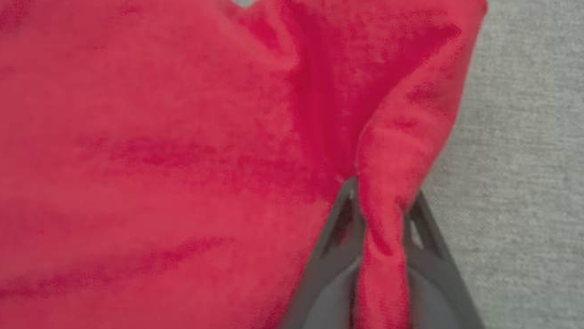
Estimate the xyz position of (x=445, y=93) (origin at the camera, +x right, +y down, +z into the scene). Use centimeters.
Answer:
(3.3, -1.5, 9.1)

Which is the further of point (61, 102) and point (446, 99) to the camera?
point (61, 102)

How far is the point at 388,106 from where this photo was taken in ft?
0.301

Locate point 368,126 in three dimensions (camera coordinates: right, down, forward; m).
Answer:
(0.017, -0.008, 0.093)

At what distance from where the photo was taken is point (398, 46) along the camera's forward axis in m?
0.095

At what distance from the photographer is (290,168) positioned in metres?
0.104

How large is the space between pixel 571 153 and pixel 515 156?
15mm

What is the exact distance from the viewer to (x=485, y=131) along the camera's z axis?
11.3 centimetres

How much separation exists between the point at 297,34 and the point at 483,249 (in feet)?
0.230

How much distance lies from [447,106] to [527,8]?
0.238 feet

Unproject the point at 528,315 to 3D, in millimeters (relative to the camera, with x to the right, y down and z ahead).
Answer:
(52, 34, 90)

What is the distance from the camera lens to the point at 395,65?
95mm

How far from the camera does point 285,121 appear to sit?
10.7 cm

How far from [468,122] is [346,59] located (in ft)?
0.134

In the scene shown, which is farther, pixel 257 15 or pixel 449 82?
pixel 257 15

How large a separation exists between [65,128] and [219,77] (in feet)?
0.125

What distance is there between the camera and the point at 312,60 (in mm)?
108

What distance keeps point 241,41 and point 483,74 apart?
0.070 meters

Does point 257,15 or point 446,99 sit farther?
point 257,15

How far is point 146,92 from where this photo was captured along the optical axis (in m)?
0.112

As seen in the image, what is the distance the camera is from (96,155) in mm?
108
